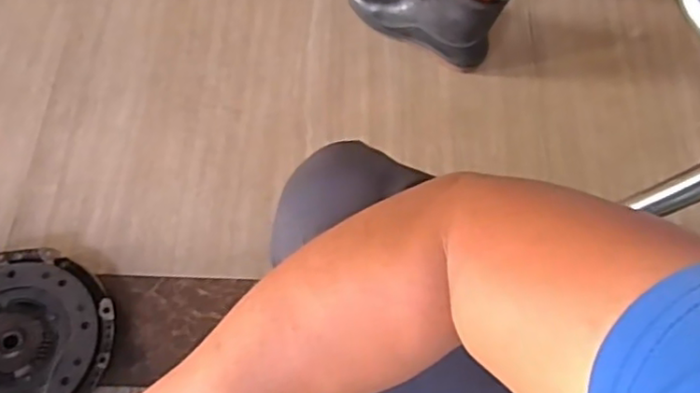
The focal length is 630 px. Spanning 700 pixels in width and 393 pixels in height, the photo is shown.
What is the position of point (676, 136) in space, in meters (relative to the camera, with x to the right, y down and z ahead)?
(0.528, -0.098, 1.008)

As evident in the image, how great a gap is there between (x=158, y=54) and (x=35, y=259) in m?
0.39

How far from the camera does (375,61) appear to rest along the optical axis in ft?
3.44

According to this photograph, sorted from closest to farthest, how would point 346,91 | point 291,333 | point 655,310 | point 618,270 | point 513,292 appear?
point 655,310, point 618,270, point 513,292, point 291,333, point 346,91

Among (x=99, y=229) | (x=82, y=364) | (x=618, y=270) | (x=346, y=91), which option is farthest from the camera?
(x=346, y=91)

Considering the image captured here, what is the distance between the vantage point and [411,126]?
997 millimetres

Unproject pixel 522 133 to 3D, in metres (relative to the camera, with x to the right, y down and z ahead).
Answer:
(0.277, -0.103, 1.000)

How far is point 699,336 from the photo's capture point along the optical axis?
0.658ft

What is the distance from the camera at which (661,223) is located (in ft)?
0.89

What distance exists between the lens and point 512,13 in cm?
110.6

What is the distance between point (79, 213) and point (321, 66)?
1.451ft

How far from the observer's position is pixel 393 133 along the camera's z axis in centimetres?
98.9

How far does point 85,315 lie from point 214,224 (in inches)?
8.33

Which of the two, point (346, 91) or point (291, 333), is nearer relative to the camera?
point (291, 333)

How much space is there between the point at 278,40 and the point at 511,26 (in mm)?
408

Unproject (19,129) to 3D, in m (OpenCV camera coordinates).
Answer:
(-0.523, -0.108, 0.997)

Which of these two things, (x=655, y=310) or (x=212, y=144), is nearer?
(x=655, y=310)

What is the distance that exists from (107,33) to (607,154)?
2.803 ft

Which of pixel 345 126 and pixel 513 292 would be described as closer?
pixel 513 292

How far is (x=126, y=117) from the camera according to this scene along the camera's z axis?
3.291 ft

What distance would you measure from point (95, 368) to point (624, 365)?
2.409ft

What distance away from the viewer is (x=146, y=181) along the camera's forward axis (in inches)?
37.86

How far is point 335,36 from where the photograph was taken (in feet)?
3.52
